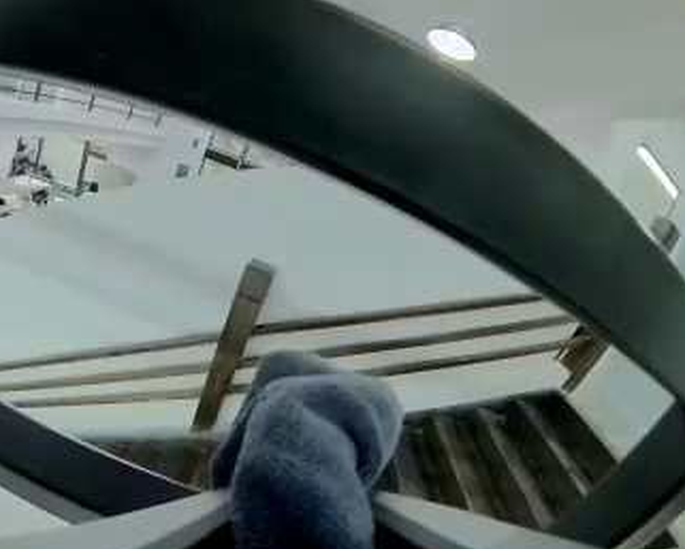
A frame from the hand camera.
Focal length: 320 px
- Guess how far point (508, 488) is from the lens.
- 119.8 cm
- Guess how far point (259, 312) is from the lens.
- 159.7 cm
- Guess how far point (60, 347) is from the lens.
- 157.2 cm
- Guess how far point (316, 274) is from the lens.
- 157.2 cm
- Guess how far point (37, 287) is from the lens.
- 147.8 cm
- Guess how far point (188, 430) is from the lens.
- 171.3 cm
